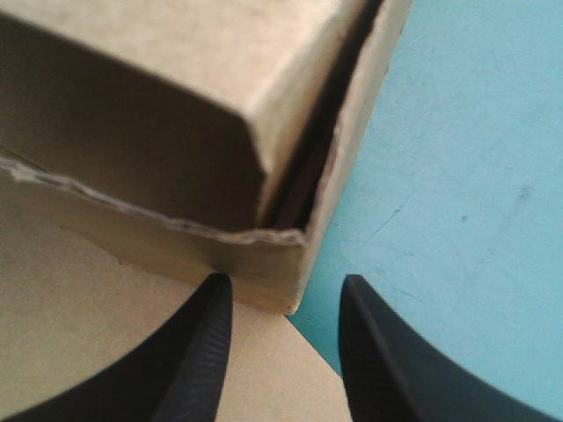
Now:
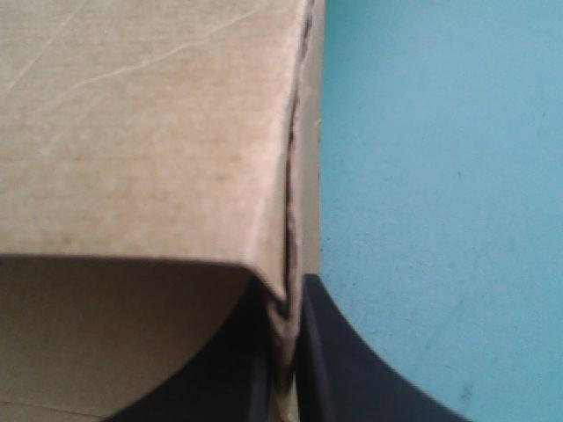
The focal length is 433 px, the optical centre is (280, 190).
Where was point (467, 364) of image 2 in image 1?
[531, 168]
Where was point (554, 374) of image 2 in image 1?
out of view
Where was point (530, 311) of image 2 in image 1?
out of view
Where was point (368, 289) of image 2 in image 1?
[438, 88]
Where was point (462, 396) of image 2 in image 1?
[519, 197]
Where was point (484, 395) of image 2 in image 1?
[542, 198]
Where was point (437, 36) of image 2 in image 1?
out of view
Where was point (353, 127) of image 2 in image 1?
out of view
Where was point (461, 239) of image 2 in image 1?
[549, 48]
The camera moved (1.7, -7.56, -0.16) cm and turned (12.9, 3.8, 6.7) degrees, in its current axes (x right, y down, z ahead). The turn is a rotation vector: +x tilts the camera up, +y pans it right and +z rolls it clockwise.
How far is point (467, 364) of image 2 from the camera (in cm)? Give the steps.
Same point in image 1: (531, 168)
Lens distortion: small
With the camera's turn undone = (531, 168) rotated by (-12.9, -3.8, -6.7) degrees = (497, 238)
Disparity in y = 238 - 364 = -126 px
Pixels from centre = 238 - 190 = 48 px
Depth = (focal length * move down - pixels from centre * move ahead) / disparity = (433 * (-7.56) - 48 * (-0.16)) / (-126) = (-3273.48 - (-7.68)) / (-126) = -3265.8 / (-126) = 25.9 cm
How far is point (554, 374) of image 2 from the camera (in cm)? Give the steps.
Same point in image 1: out of view, so can't triangulate
Depth by eye ~ 26.3 cm
